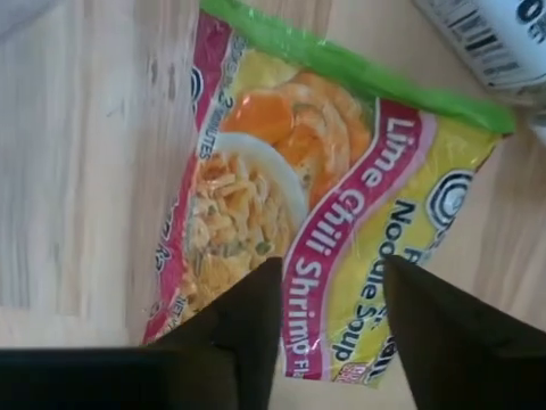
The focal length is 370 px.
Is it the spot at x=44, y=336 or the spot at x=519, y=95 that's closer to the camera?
The spot at x=519, y=95.
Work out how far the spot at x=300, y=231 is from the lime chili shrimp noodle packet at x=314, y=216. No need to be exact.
Roughly 7 millimeters.
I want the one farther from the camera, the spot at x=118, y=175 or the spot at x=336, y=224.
The spot at x=118, y=175.
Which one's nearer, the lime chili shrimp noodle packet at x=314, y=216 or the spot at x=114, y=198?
The lime chili shrimp noodle packet at x=314, y=216.
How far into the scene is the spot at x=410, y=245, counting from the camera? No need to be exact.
Roughly 134 millimeters.
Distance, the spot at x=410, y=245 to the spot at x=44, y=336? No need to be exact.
Roughly 181 millimeters.
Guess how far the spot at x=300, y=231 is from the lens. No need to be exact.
Roughly 136 millimeters.
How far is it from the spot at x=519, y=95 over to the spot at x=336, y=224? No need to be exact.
Roughly 82 millimeters.
